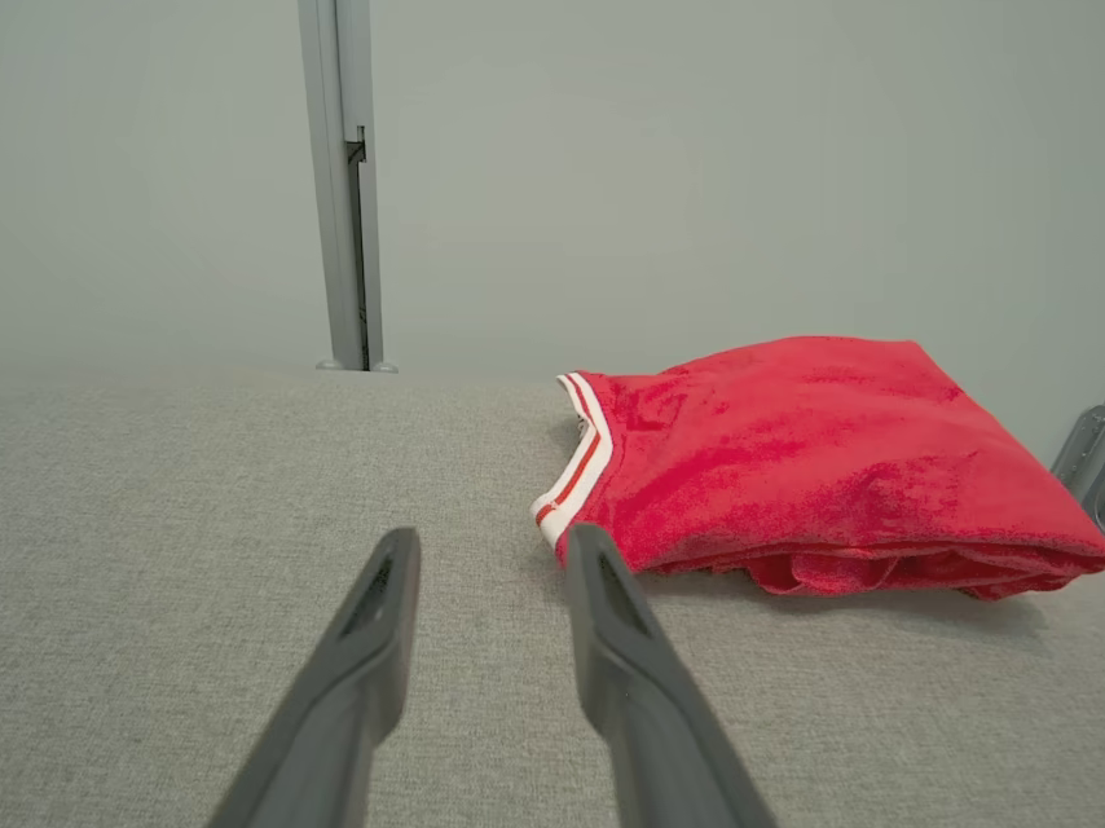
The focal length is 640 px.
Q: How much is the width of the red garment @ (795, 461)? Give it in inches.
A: 7.5
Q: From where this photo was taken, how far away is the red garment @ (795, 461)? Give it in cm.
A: 26.3
